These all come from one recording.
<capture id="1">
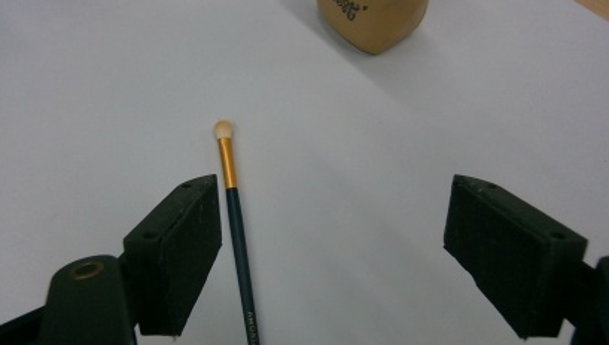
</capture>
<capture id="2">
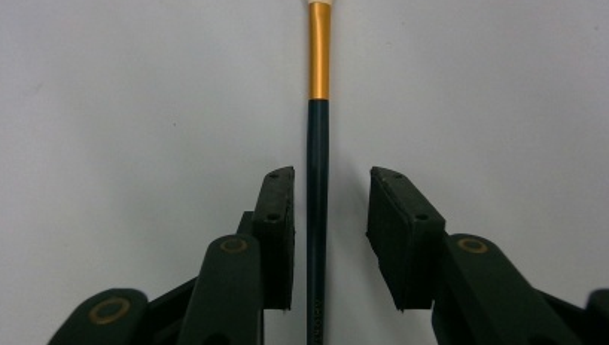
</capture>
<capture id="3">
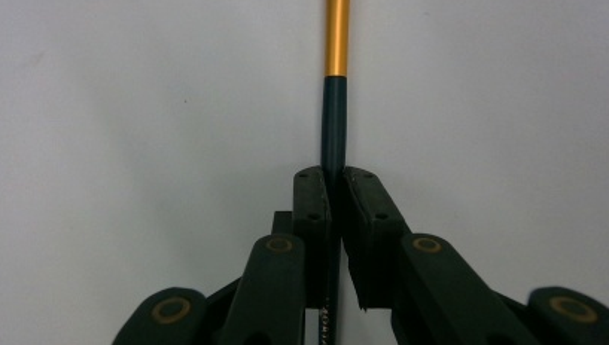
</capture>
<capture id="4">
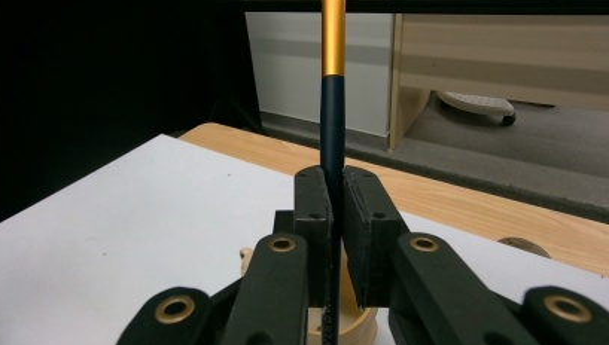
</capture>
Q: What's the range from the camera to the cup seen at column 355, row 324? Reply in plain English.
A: Depth: 177 millimetres.
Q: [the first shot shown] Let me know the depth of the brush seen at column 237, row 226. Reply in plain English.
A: About 186 millimetres from the camera.
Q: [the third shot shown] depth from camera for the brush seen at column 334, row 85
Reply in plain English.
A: The depth is 99 millimetres.
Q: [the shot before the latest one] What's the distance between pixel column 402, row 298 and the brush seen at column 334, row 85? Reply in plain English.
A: approx 62 millimetres
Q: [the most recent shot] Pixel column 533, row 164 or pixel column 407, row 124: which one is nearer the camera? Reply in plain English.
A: Pixel column 533, row 164 is closest.
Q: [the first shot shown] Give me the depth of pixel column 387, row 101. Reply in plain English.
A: Roughly 233 millimetres.
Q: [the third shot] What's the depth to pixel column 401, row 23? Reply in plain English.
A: Somewhere near 106 millimetres.
